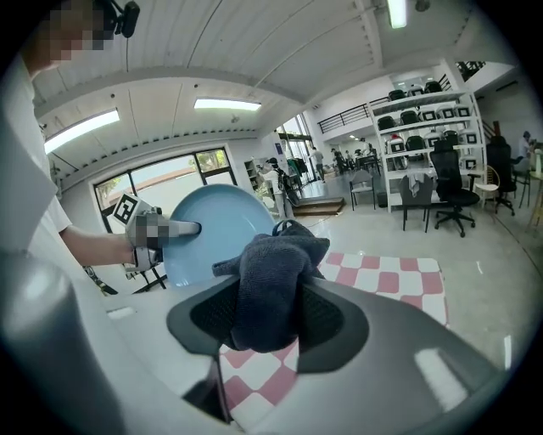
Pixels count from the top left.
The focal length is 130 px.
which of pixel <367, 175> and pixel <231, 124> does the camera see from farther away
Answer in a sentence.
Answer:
I'd go with pixel <231, 124>.
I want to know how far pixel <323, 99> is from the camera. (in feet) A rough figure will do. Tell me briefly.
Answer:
Roughly 7 feet from the viewpoint.
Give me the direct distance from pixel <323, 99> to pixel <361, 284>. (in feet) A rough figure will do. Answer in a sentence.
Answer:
It comes to 12 feet.
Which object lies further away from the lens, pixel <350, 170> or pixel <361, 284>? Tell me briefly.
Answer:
Probably pixel <350, 170>.
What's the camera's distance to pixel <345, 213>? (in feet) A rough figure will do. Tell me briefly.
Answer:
8 feet.
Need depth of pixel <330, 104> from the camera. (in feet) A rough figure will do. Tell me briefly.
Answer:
Looks like 14 feet.
